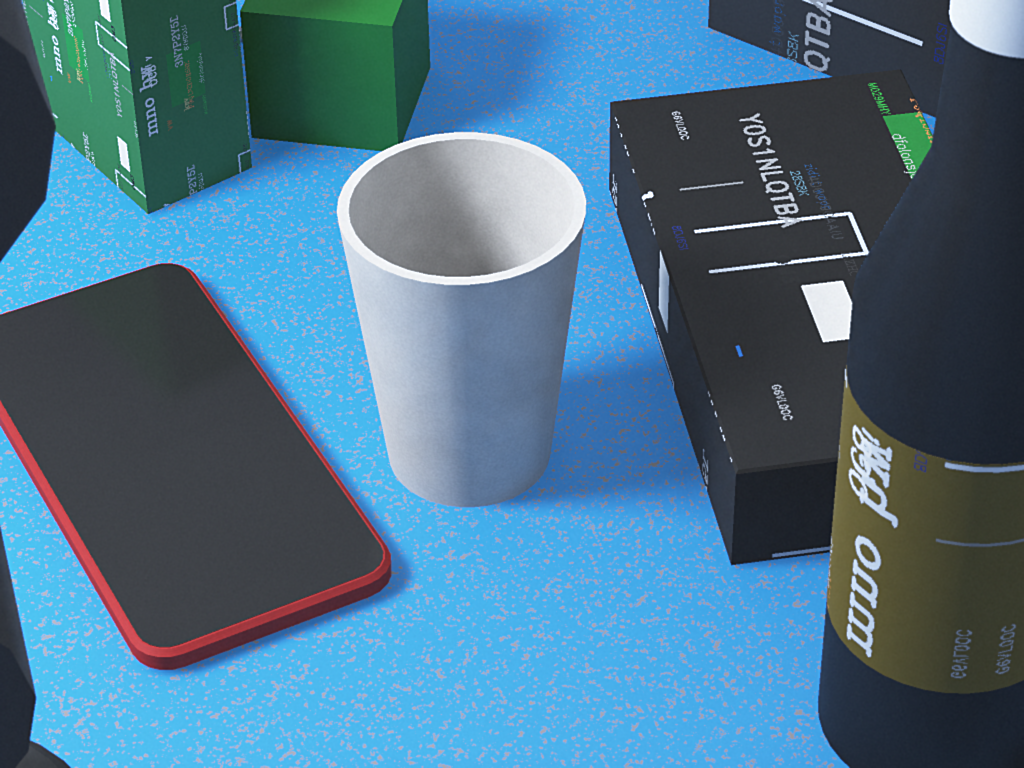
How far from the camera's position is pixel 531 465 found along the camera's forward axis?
780mm

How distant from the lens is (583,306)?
33.33 inches

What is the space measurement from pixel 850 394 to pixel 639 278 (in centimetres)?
21.6

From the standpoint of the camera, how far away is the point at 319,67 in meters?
0.890

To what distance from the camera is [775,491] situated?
2.446 feet

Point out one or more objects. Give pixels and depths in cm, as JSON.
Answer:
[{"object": "cube", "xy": [334, 69], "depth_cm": 88.9}, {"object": "cup", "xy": [464, 334], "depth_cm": 72.9}]

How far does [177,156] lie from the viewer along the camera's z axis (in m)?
0.878

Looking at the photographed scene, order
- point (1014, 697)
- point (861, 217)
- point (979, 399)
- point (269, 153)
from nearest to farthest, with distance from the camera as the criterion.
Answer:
point (979, 399), point (1014, 697), point (861, 217), point (269, 153)

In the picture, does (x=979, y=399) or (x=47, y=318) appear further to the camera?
(x=47, y=318)

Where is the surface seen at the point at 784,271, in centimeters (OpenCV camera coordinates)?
(7.8, -3.2, 80.1)

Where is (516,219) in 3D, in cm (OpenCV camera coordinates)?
(0.1, -4.5, 77.3)

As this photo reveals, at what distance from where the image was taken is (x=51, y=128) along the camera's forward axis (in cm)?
48.2

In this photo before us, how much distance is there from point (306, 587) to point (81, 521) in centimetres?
6.9

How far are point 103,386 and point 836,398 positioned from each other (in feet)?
0.697

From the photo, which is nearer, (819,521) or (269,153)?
(819,521)

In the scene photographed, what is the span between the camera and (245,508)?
0.770 metres

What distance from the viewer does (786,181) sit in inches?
32.81

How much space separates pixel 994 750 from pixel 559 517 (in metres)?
0.148
